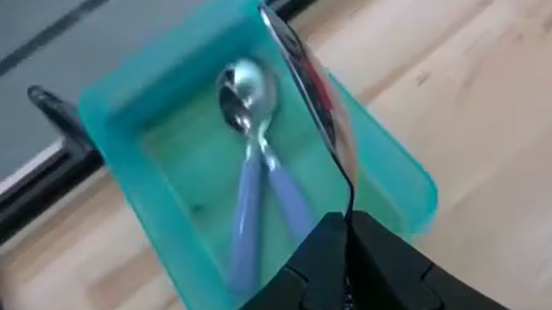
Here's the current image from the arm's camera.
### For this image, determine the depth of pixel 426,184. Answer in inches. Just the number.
7.9

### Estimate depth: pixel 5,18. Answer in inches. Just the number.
70.0

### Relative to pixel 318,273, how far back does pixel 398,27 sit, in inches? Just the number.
9.3

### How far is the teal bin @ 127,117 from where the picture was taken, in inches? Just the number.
11.3

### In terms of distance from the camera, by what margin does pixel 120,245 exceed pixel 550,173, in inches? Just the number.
2.0

